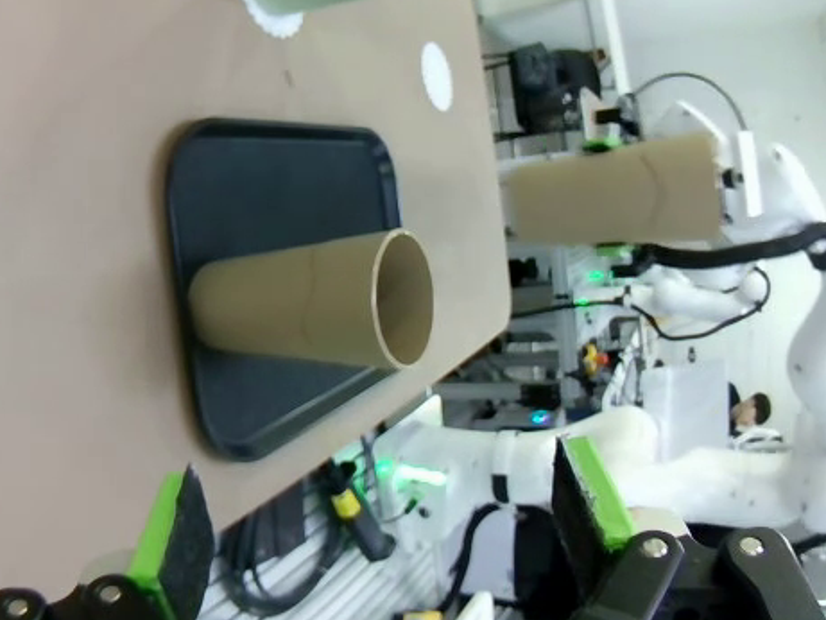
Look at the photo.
- the tan cup near (348,301) physical width: 0.071 m
- length of the tan cup near (348,301): 0.166 m
- point-to-point distance the tan cup near (348,301)–the black tray near (251,185): 0.194 m
